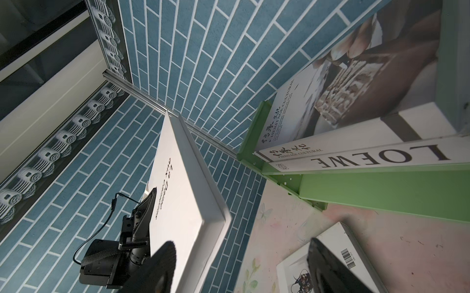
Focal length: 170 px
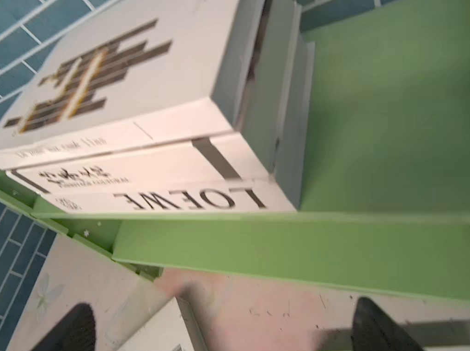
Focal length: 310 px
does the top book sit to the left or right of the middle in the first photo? right
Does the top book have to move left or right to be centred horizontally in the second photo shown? right
